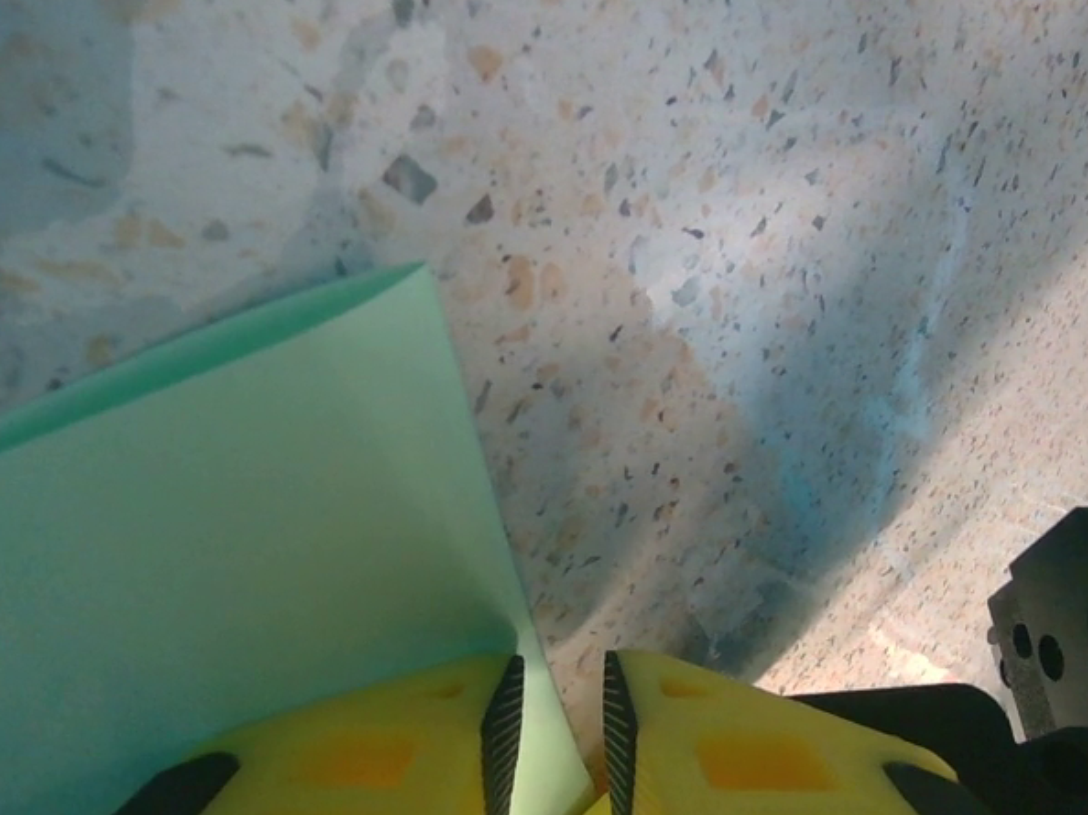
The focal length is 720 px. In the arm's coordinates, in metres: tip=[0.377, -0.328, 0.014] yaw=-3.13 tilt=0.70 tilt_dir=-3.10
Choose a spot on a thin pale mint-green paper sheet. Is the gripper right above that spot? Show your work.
Thin pale mint-green paper sheet: at (240, 528)
Going straight down, the gripper lands at: (540, 665)
Error right in the image ≈ -0.033 m
Error up in the image ≈ 0.038 m
Image right, in the arm's axes = (cos(yaw), sin(yaw)) = (cos(-3.13), sin(-3.13)) = (-1.000, -0.012)
Image up, in the arm's axes = (-sin(yaw), cos(yaw)) = (0.012, -1.000)
Move = error right * image right + error up * image up = -0.033 * (-1.000, -0.012) + 0.038 * (0.012, -1.000) = (0.033, -0.038) m
Goal = tip + move = (0.377, -0.328) + (0.033, -0.038) = (0.410, -0.366) m
Distance to move = sqrt(0.033^2 + (-0.038)^2) = 0.050 m
Lined up (within 0.02 m)? 0.050 >= 0.02, so no
